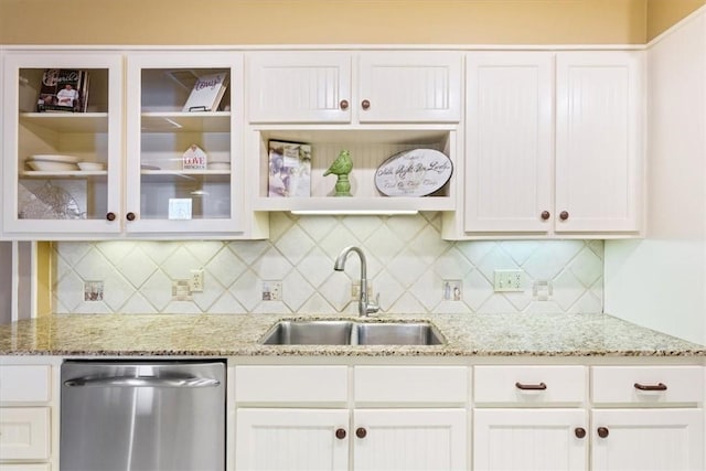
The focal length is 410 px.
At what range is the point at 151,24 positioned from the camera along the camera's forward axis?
1.83 m

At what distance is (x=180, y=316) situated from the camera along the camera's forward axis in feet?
6.73

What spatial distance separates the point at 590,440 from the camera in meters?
1.47

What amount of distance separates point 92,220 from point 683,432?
245 cm

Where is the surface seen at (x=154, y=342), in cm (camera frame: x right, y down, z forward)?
(-75, 40, 156)

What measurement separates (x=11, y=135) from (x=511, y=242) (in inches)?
91.6

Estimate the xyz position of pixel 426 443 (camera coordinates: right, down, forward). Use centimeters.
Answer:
(26, 74, 147)

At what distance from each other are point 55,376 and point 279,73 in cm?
145

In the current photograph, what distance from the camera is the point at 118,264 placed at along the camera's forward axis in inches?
81.9

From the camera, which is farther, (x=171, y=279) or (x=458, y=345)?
(x=171, y=279)

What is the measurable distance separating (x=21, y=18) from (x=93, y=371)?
159 centimetres

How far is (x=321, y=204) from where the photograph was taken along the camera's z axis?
5.76ft

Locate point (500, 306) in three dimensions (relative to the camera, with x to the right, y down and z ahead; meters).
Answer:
(0.74, 0.36, 2.09)

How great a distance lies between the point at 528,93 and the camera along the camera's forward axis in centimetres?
177

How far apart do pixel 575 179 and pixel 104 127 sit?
80.5 inches

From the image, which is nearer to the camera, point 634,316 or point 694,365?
point 694,365

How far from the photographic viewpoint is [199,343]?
61.2 inches

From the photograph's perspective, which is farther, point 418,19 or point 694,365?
point 418,19

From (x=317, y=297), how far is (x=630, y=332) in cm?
139

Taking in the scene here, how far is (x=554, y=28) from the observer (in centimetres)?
182

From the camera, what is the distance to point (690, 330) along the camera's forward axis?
1.56 m
